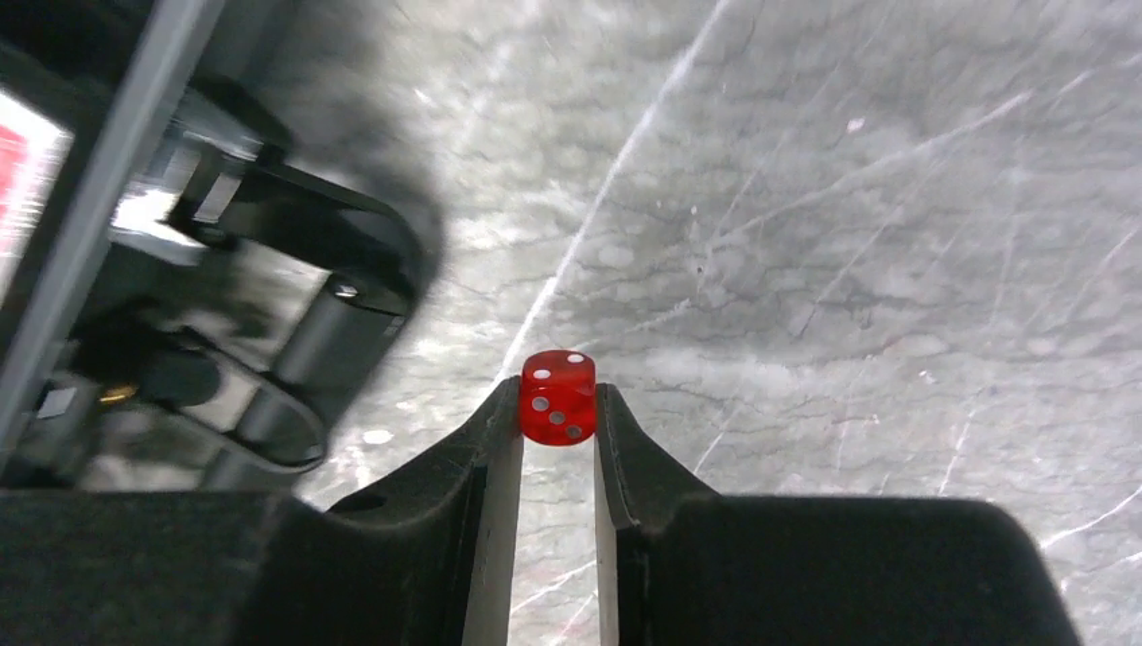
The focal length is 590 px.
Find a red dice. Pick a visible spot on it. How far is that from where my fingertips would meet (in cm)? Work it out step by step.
Where the fingertips would meet: pixel (558, 393), depth: about 14.9 cm
Red dice: pixel (556, 384), depth: about 13.2 cm
Forward = object depth - fingertip depth = 13.2 - 14.9 = -1.7 cm
Right of the fingertips: about 0.0 cm
Down from the fingertips: about -0.4 cm
Distance = sqrt(forward^2 + right^2 + down^2) = sqrt((-1.7)^2 + 0.0^2 + (-0.4)^2) = 1.7 cm
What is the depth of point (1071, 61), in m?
0.153
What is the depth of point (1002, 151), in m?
0.161
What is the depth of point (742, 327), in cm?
18.1
